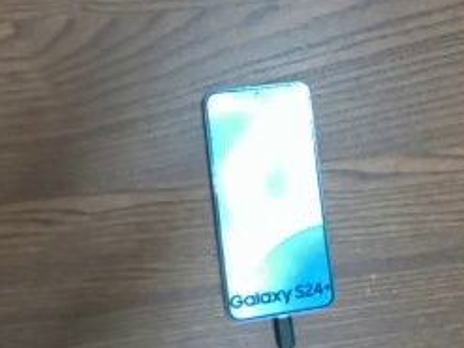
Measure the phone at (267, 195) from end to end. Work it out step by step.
True span ≈ 15.6 cm
Opposite edges: (255, 88), (281, 314)
Span in the image = √((281 - 255)² + (314 - 88)²) = 227 px
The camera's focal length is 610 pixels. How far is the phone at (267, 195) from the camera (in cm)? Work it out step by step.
Distance from the camera = focal length × true span / span in the image = 610 × 15.6 / 227 = 41.9 cm
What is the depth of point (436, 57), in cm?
46.7
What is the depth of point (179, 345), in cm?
41.3
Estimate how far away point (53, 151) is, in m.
0.414
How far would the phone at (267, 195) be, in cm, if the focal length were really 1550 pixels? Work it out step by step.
Distance from the camera = focal length × true span / span in the image = 1550 × 15.6 / 227 = 106.5 cm
